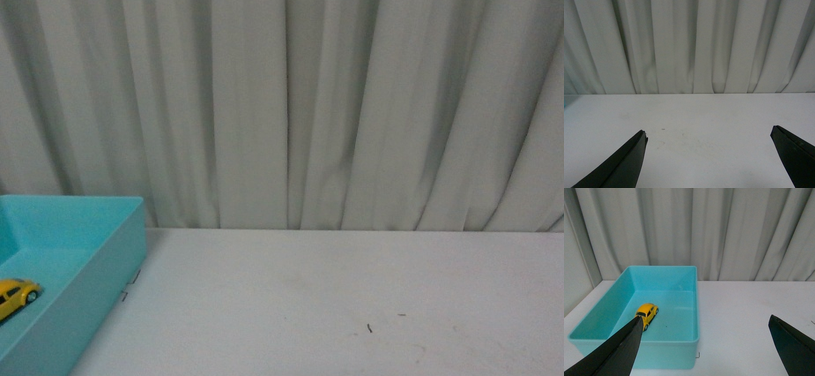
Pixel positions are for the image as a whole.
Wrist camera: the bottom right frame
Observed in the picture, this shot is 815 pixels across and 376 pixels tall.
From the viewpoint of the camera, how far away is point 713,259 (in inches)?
22.71

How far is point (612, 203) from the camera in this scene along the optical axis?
49.1 cm

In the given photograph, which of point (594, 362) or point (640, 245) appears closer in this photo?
point (594, 362)

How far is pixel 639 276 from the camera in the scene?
56.2cm

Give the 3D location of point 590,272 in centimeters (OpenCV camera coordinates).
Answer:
(-35.9, -4.3, 56.4)

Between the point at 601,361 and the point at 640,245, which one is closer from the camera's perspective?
the point at 601,361

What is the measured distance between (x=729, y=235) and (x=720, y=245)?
0.05m

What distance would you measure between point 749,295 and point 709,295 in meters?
0.15

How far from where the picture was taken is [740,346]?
380mm

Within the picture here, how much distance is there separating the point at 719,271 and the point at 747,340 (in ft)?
0.97

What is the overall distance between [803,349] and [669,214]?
1.676ft

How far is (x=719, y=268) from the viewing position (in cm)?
60.9

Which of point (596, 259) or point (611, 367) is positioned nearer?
point (611, 367)

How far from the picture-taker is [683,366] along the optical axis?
0.33m

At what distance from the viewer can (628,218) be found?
19.82 inches

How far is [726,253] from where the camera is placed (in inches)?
22.35

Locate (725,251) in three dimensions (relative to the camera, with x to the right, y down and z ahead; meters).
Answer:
(0.128, -0.119, 0.561)
